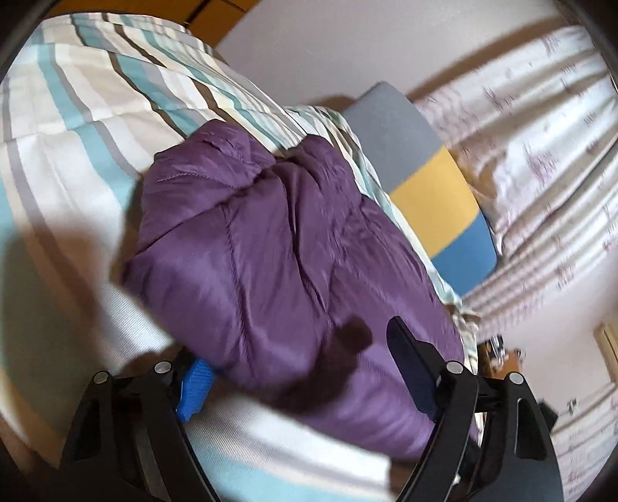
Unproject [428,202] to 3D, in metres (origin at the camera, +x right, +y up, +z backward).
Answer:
(0.516, 0.242, -0.930)

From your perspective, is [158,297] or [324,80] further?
[324,80]

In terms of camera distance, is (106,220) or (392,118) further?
(392,118)

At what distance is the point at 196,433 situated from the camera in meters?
0.076

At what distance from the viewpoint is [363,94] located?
790 mm

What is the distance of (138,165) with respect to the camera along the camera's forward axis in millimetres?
112

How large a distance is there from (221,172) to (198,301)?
9.2cm

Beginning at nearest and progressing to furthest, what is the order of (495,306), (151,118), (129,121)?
1. (129,121)
2. (151,118)
3. (495,306)

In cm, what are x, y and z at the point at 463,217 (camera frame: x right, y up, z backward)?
(72.5, 19.4, -95.1)

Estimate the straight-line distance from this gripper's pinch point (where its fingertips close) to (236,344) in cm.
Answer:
4.7

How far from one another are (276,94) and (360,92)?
461 millimetres

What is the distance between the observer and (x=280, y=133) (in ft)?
1.053

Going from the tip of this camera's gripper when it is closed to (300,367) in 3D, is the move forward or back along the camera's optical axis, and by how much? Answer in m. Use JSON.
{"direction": "back", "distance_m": 0.022}

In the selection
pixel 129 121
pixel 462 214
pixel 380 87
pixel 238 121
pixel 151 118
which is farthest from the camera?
pixel 462 214

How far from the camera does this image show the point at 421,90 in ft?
2.975

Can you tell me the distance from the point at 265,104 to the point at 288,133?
8.4 cm

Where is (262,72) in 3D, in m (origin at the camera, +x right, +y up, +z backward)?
(-0.270, 1.062, -1.042)

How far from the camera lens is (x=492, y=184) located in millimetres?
888

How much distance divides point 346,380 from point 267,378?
4.3cm

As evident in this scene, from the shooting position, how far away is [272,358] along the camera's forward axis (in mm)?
101

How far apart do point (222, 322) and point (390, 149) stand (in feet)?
3.168

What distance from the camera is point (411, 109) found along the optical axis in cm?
80.6

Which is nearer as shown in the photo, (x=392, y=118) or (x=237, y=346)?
(x=237, y=346)

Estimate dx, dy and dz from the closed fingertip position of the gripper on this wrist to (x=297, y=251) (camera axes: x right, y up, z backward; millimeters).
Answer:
(-7, 39, -19)

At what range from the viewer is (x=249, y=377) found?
9.8cm

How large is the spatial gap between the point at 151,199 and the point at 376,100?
97.8 centimetres

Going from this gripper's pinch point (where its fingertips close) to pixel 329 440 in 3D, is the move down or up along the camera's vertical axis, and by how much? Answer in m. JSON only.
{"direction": "down", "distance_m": 0.083}
